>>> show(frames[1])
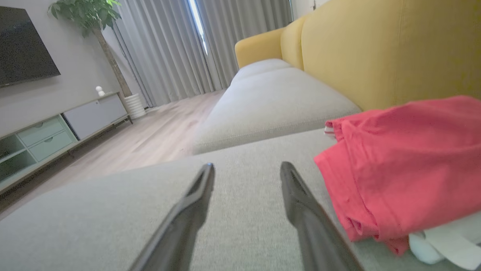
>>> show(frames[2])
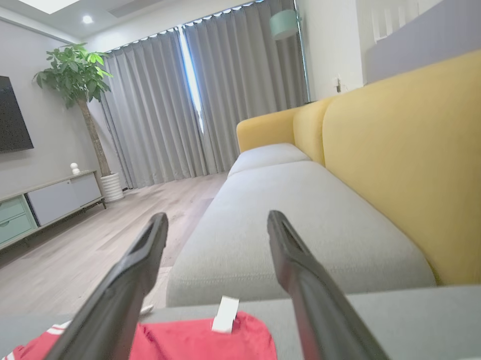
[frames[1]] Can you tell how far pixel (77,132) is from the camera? 208 centimeters.
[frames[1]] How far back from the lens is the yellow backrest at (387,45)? 47 centimeters.
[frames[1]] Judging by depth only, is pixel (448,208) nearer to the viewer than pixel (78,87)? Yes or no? Yes.
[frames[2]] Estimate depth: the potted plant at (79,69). 270 centimeters.
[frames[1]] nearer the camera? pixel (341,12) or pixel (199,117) Pixel (341,12).
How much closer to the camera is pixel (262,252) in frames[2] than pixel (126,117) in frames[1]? 233 centimeters.
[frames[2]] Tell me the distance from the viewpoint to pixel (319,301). 7 centimeters.
